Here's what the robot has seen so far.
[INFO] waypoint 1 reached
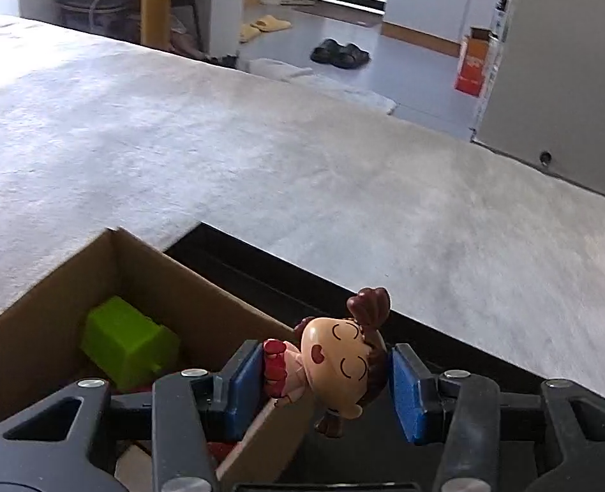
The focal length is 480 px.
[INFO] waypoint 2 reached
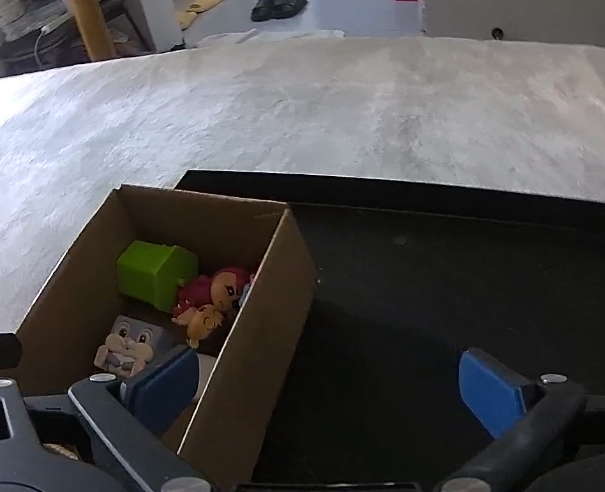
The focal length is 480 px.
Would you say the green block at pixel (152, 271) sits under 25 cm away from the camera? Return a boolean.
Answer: False
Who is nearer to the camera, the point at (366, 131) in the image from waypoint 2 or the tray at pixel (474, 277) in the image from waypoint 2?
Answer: The tray at pixel (474, 277) in the image from waypoint 2
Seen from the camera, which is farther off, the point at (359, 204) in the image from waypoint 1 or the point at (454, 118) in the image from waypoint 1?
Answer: The point at (454, 118) in the image from waypoint 1
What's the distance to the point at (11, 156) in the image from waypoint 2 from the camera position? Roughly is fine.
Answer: 64 cm
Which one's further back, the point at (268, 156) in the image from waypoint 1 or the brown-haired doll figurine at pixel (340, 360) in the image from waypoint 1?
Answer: The point at (268, 156) in the image from waypoint 1
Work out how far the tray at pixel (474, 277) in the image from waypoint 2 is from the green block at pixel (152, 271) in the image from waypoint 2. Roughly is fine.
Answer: 23 cm
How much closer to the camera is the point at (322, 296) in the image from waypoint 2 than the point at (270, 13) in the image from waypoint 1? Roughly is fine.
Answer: 218 cm
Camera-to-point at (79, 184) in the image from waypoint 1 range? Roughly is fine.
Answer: 46 cm
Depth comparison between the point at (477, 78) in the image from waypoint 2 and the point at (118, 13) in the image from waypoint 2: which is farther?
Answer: The point at (118, 13) in the image from waypoint 2
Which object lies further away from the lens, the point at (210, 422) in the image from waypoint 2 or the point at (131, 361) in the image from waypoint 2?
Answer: The point at (131, 361) in the image from waypoint 2
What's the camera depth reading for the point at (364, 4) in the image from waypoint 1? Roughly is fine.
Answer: 282 cm
